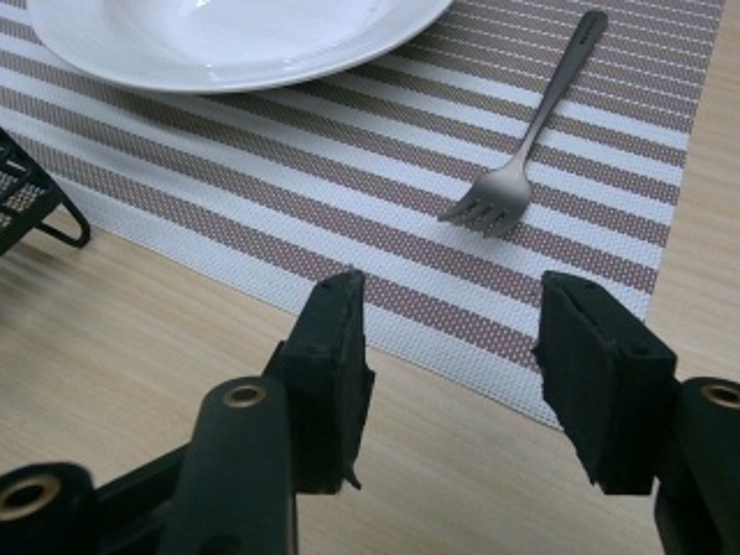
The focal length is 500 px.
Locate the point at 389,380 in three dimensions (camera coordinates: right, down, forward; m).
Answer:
(0.007, 0.033, 0.163)

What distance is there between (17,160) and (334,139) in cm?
11.5

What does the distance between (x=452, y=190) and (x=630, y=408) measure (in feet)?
0.476

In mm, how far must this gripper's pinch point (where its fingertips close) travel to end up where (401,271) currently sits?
74

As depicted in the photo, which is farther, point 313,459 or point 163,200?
point 163,200

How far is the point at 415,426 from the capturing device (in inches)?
6.06

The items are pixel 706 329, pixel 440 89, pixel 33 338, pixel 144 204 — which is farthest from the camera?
pixel 440 89

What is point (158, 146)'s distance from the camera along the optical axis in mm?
232

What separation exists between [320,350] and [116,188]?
0.186 metres

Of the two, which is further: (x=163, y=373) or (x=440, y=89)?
(x=440, y=89)

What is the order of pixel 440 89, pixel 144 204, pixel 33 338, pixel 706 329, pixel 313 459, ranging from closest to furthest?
pixel 313 459
pixel 706 329
pixel 33 338
pixel 144 204
pixel 440 89

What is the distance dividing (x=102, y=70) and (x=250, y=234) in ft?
0.292

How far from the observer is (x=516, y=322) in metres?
0.169

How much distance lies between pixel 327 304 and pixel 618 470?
0.052m

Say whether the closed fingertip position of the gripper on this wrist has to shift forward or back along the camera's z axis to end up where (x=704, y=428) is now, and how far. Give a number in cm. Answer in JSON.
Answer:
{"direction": "back", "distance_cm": 5.3}

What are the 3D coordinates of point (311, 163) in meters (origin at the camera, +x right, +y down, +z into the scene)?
(-0.025, -0.049, 0.218)

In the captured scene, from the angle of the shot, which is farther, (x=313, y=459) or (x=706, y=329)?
(x=706, y=329)

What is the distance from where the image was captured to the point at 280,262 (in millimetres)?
192

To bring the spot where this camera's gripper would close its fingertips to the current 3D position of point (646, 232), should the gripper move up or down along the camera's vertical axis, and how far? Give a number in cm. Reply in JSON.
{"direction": "up", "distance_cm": 2.6}

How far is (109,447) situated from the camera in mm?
159

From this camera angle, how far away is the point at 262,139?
229mm

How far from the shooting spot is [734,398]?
64mm

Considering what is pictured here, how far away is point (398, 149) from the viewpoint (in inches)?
8.62

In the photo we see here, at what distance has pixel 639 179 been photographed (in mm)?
199

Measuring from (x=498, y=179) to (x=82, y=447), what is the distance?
17.4 cm

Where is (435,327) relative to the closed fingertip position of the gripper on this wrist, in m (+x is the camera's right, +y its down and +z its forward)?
(0.005, 0.009, 0.060)

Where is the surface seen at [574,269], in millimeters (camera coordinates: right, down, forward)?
(75, -3, 179)
